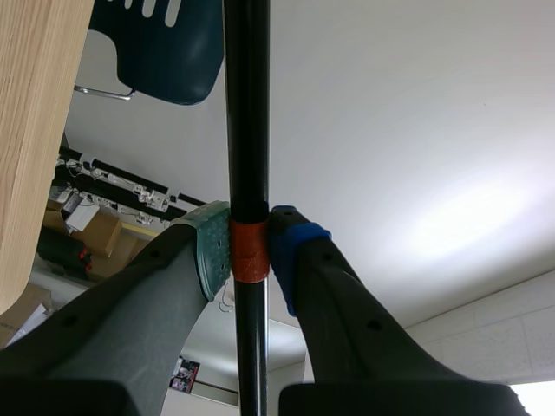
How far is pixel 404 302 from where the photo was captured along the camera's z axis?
93.20 inches

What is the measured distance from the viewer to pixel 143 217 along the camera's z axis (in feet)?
5.951

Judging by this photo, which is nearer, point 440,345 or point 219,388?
point 440,345

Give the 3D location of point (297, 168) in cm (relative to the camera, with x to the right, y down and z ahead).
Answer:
(6.2, -16.5, 150.6)

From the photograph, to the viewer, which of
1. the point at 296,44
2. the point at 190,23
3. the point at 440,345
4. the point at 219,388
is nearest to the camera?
the point at 190,23

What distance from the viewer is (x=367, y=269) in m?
2.093

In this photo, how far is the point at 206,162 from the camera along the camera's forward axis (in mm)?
1562

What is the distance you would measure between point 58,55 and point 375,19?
86.8cm

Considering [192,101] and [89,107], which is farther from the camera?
[89,107]

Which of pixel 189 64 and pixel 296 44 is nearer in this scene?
pixel 189 64

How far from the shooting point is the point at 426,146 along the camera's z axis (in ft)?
4.227

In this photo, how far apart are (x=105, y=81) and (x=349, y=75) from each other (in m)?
0.913

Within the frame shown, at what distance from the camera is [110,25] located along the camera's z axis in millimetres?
826

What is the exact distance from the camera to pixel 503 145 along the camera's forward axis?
1.224 m

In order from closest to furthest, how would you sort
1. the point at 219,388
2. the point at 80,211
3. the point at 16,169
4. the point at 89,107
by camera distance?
the point at 16,169
the point at 89,107
the point at 80,211
the point at 219,388

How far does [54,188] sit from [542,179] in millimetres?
2272

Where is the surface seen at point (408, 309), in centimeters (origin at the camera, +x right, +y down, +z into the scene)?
(90.6, 75.5, 244.9)

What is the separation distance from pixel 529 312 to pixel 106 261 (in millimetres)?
2532

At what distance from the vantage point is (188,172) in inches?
64.58

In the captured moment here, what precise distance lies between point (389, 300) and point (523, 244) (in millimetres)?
968

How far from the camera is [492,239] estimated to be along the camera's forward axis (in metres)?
1.659

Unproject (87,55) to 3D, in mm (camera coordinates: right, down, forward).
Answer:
(-701, -537, 1199)

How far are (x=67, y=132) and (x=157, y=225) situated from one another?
667mm
